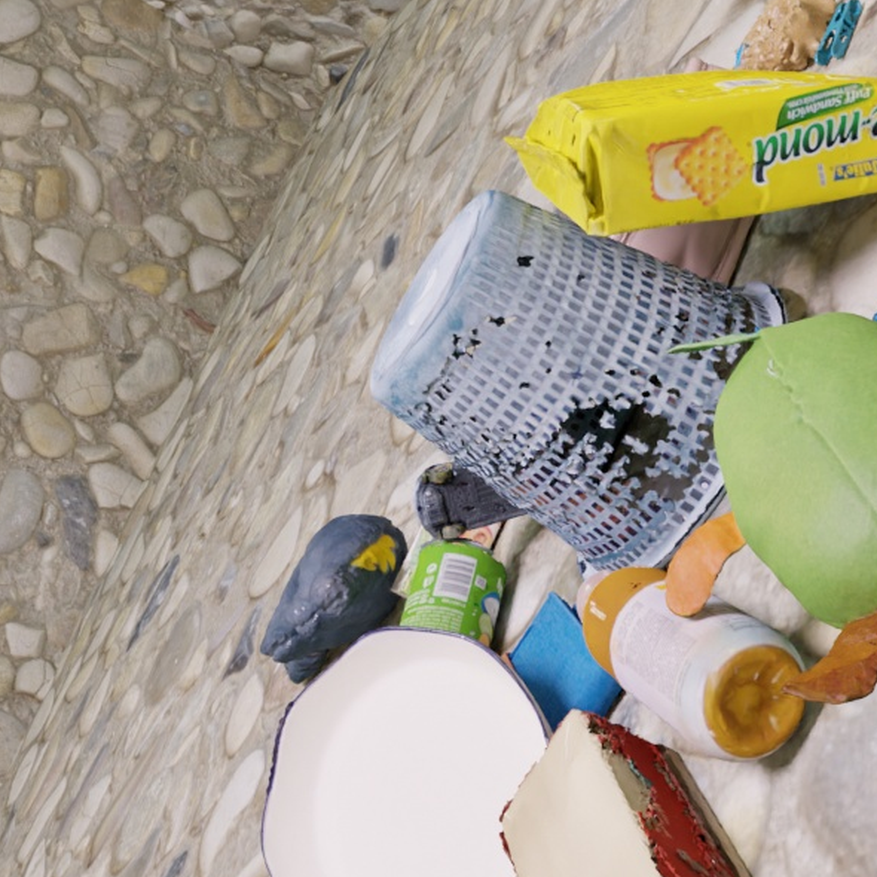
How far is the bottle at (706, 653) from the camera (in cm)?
71.8
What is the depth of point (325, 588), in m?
1.112
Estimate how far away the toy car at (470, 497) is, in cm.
99.6
